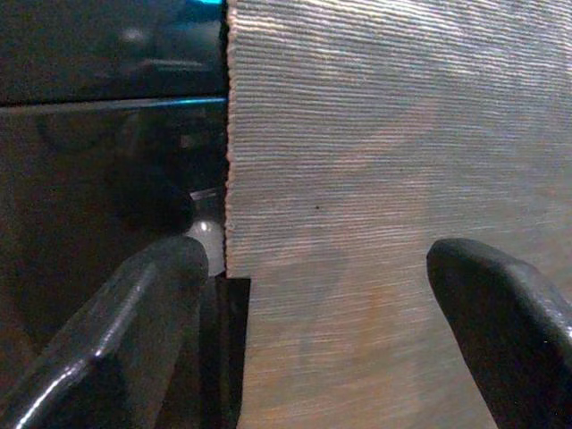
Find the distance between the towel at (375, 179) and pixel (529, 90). About 8.6 cm.
